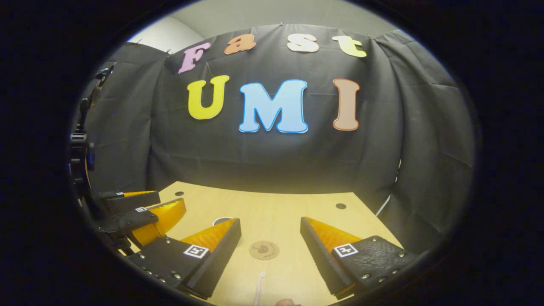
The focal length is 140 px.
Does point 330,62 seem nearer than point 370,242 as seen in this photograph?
No

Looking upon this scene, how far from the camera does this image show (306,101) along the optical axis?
0.587 m

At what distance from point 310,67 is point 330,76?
118 millimetres

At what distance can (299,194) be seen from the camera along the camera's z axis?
70.9 centimetres

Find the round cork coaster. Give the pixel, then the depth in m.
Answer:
[263, 250], 0.327 m

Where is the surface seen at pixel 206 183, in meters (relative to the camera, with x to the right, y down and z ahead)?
(-0.419, 0.191, 0.776)

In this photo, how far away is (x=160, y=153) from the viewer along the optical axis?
2.534ft

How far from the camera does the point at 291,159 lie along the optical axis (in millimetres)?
665

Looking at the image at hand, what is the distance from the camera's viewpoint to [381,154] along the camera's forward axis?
0.550m

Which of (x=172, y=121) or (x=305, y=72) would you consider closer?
(x=305, y=72)

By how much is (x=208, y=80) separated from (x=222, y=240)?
882 mm

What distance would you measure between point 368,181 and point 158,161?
1.423 meters

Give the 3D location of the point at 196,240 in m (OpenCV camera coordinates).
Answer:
(-0.063, 0.079, 0.080)

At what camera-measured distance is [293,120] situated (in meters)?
0.612

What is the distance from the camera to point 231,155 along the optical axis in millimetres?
715

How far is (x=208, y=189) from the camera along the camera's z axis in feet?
2.287

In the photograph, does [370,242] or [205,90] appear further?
[205,90]

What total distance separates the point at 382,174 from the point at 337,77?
629mm

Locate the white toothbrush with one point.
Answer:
(259, 288)
